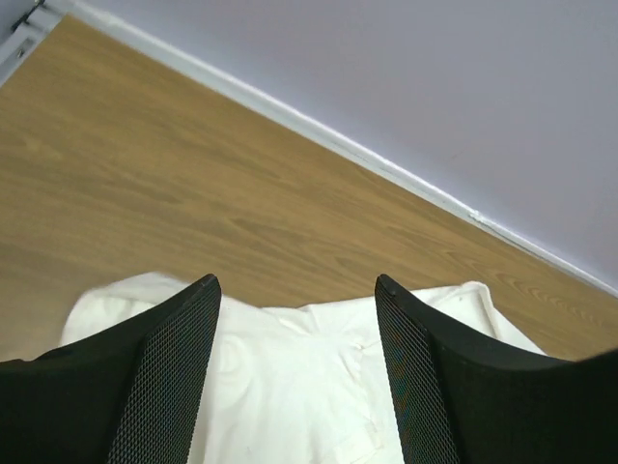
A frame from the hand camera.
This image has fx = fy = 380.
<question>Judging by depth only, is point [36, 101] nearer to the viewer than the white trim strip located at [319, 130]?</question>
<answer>yep</answer>
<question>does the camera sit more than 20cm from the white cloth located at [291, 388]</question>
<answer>yep</answer>
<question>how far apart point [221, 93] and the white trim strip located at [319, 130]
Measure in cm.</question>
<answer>roughly 12.7cm</answer>
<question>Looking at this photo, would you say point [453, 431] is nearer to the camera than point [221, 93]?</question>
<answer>yep</answer>
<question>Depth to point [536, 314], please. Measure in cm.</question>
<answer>About 54.2cm from the camera.</answer>
